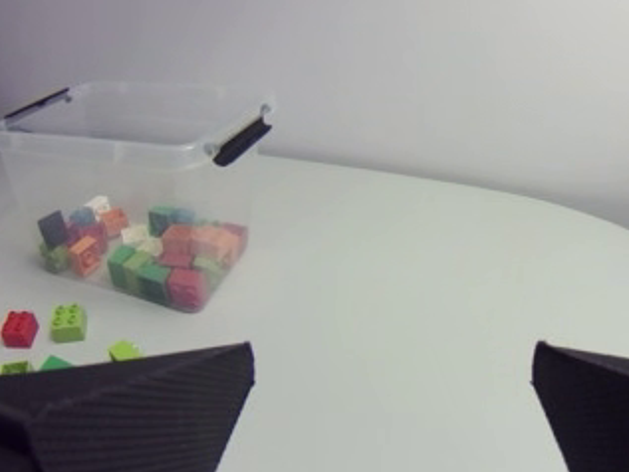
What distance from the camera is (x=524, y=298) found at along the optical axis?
460 mm

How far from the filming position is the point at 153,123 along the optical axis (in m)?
0.51

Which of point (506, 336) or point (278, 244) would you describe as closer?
point (506, 336)

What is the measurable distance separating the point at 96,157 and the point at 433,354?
0.34 metres

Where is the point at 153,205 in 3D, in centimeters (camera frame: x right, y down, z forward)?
(-13.6, -2.5, 36.2)

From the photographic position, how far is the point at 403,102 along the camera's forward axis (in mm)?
685

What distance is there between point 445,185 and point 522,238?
0.18 m

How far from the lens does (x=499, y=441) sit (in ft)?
1.00

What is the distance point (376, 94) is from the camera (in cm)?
69.0

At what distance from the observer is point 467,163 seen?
0.71 metres

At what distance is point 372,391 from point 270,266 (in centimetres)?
19.8

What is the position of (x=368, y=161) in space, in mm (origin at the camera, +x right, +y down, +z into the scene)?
(89, -126, 752)

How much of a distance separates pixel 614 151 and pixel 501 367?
19.03 inches

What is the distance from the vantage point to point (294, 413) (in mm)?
336

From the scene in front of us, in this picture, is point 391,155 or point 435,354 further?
point 391,155

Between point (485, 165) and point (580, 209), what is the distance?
0.19 meters

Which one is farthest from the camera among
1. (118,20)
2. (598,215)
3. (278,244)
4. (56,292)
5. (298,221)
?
(118,20)

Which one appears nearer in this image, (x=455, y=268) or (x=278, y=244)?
(x=455, y=268)

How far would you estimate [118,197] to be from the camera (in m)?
0.37

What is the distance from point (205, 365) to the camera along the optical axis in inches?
3.61

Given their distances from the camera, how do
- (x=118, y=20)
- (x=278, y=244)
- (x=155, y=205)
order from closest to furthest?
(x=155, y=205) → (x=278, y=244) → (x=118, y=20)

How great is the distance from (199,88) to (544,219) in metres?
0.52

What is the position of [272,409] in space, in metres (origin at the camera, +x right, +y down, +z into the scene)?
(-0.037, 0.136, 0.338)
